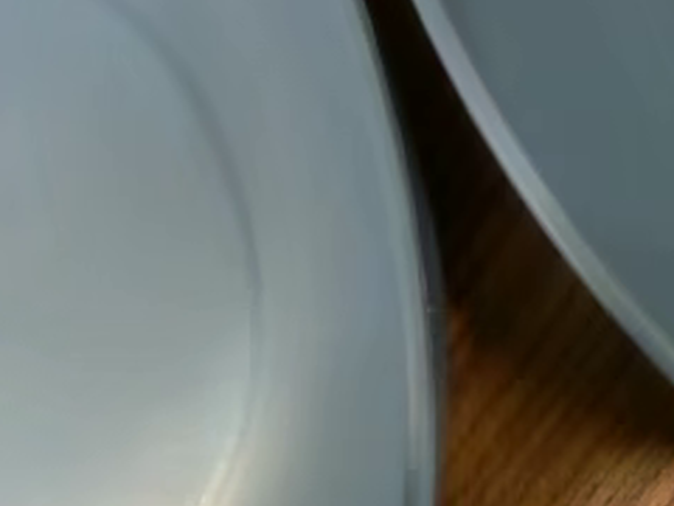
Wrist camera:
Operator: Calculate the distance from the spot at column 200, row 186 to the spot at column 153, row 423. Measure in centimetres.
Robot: approx 3.8 centimetres
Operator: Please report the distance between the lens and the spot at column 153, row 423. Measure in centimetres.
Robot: Looks like 14.3 centimetres.
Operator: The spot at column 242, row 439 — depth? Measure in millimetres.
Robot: 136 millimetres.
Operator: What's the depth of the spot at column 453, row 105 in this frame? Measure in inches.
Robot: Somewhere near 4.8 inches.
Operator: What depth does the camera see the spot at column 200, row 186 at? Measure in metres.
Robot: It's 0.134 metres away.
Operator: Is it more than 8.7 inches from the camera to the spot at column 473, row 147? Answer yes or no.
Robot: No.
